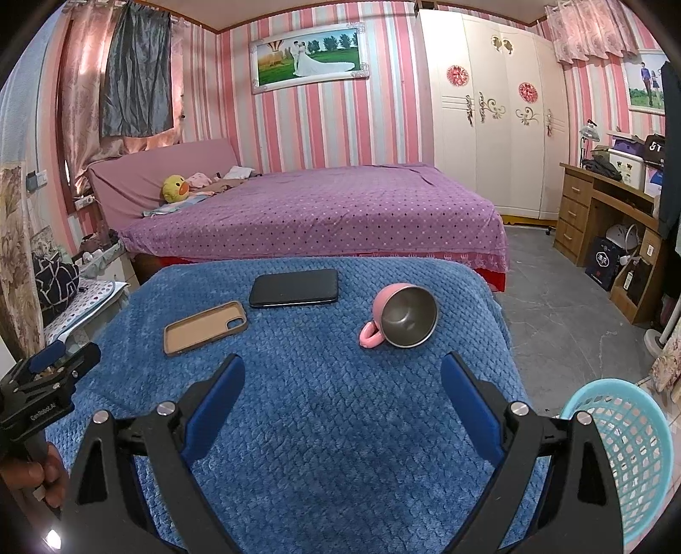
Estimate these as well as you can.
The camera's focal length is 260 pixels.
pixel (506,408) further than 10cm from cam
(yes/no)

no

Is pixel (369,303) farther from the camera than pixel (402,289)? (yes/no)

yes

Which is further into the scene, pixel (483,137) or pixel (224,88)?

pixel (224,88)

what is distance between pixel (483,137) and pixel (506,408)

253.1cm

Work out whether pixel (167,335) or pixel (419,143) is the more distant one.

pixel (419,143)

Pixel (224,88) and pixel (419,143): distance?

241.0cm

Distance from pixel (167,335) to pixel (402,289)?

37.9cm

